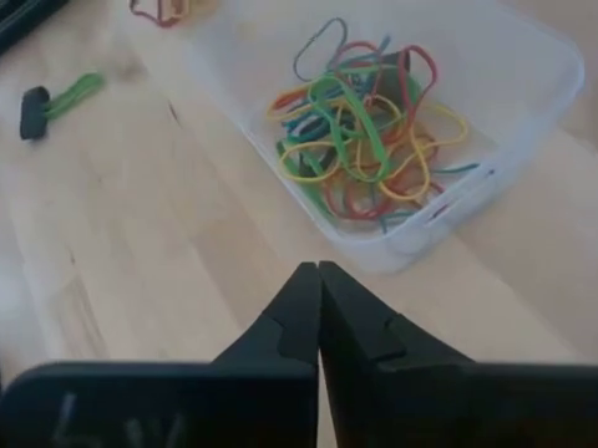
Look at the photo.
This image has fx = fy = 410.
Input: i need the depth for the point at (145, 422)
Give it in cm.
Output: Roughly 3.5 cm.
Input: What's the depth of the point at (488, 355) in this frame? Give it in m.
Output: Somewhere near 0.218 m.
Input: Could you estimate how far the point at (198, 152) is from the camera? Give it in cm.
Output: Maybe 33.2 cm.
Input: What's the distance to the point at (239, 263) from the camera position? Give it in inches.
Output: I'd estimate 11.0 in.
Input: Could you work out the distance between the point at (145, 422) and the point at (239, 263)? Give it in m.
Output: Straight line: 0.247 m.
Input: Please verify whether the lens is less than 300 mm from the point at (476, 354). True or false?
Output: True.
